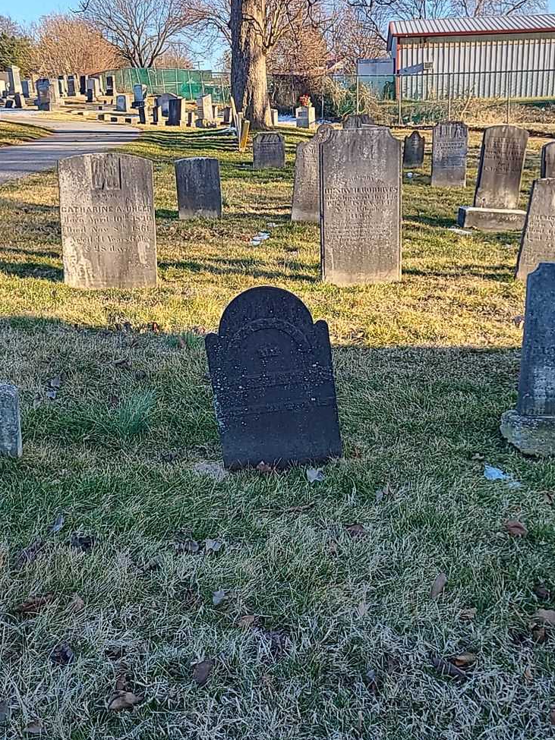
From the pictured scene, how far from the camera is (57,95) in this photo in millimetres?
43271

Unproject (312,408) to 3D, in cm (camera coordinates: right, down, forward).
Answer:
(19, 21, 396)

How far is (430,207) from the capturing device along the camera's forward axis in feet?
42.4

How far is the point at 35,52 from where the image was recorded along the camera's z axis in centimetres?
6067

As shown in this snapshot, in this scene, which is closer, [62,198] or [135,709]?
[135,709]

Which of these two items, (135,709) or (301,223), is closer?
(135,709)

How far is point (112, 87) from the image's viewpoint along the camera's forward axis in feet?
180

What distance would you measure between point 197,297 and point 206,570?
14.8 ft

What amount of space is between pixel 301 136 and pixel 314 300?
20.8m

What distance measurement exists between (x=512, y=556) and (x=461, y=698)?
0.88m

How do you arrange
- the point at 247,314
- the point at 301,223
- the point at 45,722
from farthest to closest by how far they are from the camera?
the point at 301,223, the point at 247,314, the point at 45,722

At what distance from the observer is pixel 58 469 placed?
3.88 metres

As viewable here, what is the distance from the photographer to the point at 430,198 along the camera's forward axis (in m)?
13.9

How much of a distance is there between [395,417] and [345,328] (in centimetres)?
193

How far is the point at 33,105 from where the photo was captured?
146 feet

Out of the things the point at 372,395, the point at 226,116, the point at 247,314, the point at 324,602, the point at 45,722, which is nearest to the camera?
the point at 45,722

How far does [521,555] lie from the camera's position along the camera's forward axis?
3.20 meters

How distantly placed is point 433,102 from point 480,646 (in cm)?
3214

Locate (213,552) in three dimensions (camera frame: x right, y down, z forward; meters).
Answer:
(-0.28, 0.80, 3.23)

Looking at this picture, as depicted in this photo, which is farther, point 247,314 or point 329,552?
point 247,314

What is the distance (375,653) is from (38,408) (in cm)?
279

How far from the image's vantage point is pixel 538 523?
3.41 m

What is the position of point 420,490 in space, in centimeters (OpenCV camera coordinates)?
(72, 61, 369)
